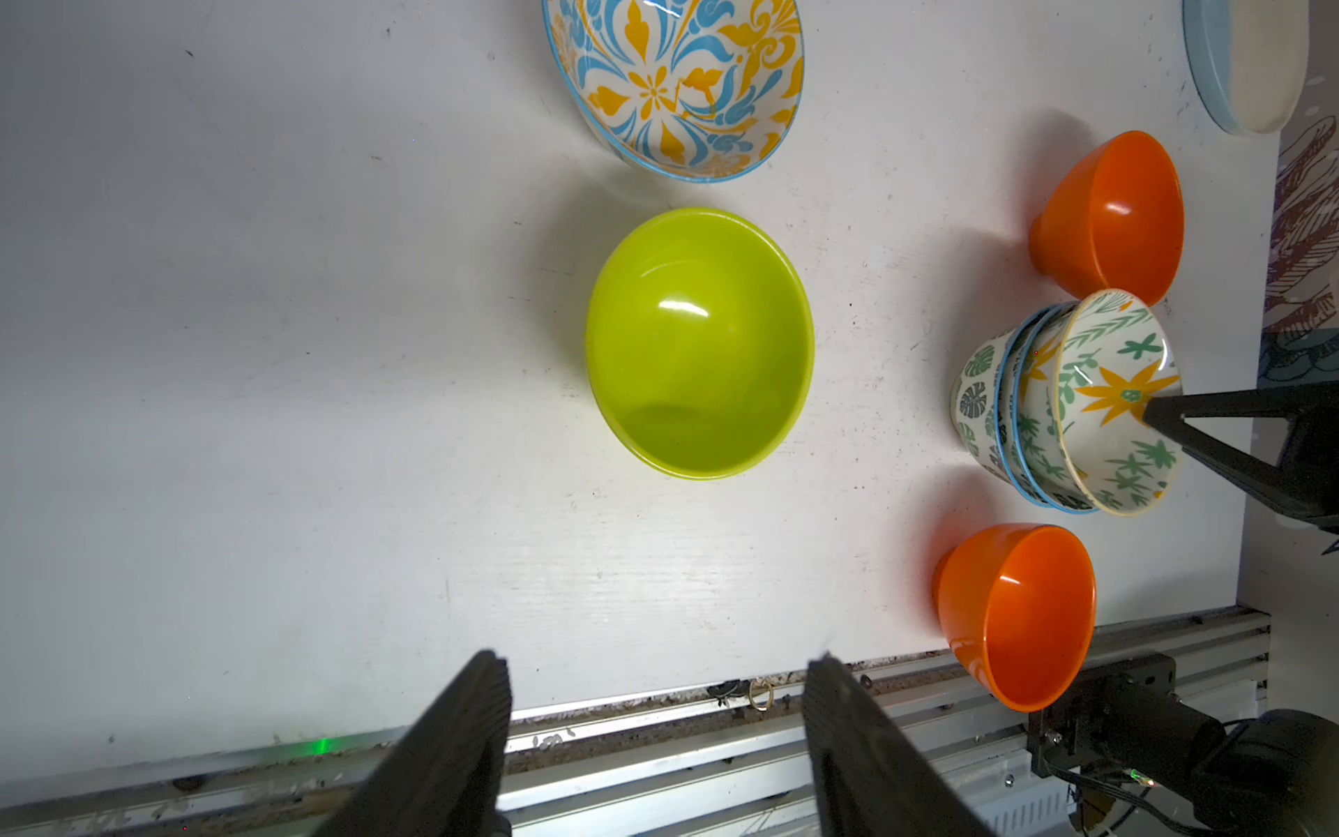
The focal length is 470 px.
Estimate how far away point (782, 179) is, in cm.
28.3
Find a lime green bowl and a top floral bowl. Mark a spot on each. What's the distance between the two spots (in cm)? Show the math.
Lime green bowl: pixel (699, 323), depth ≈ 25.0 cm
Top floral bowl: pixel (685, 74), depth ≈ 25.1 cm
Difference in the image plane ≈ 12.5 cm
Depth difference = 25.1 - 25.0 = 0.1 cm
Distance = √(difference in the image plane² + depth difference²) = √(12.5² + 0.1²) = 12.5 cm
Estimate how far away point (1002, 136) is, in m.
0.346
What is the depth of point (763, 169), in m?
0.279
